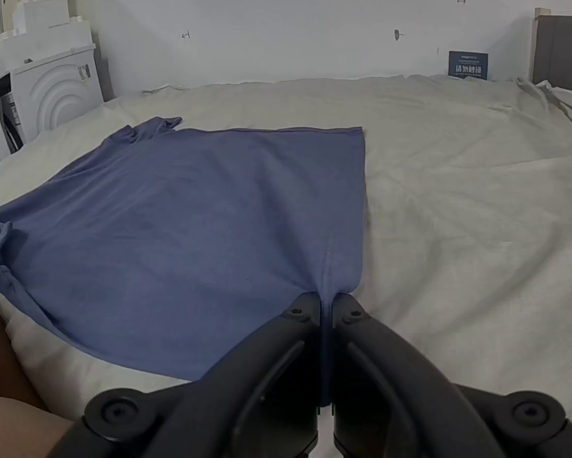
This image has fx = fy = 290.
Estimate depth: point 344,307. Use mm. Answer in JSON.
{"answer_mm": 101}
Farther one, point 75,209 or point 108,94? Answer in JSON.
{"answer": "point 108,94"}
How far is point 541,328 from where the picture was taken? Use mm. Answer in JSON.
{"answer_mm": 169}
